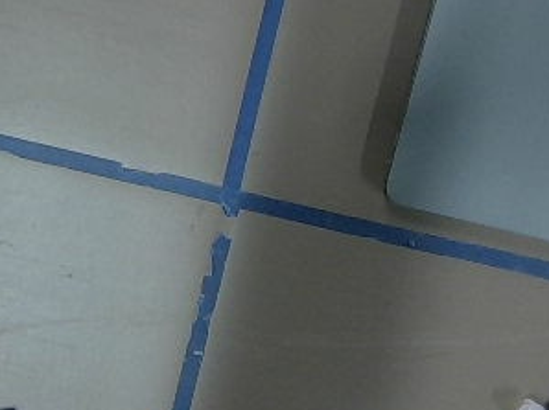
depth reading for point <384, 92> (inches)	18.6
distance camera to point <315, 398> (inches)	20.0
measured depth of point <360, 368> (inches)	19.9
